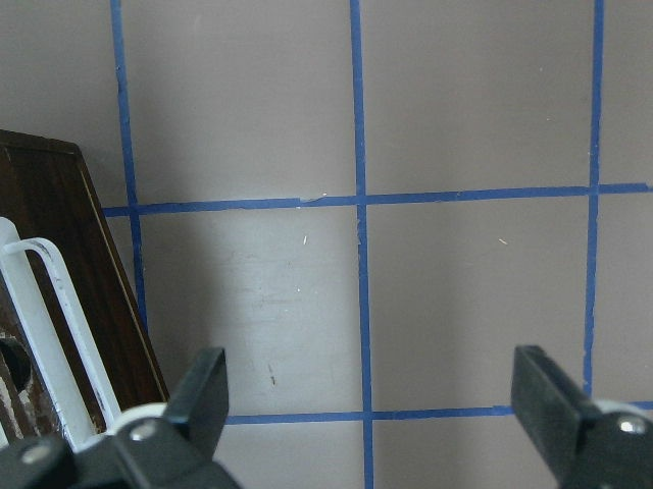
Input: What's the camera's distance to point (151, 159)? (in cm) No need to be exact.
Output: 49 cm
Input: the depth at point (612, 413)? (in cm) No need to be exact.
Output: 10 cm
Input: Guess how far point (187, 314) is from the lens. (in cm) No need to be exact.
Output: 50 cm
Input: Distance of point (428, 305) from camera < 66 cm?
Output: yes
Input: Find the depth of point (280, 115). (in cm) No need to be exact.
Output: 48 cm
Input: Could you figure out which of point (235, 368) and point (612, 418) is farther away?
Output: point (235, 368)
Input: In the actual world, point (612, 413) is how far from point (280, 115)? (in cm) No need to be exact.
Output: 43 cm
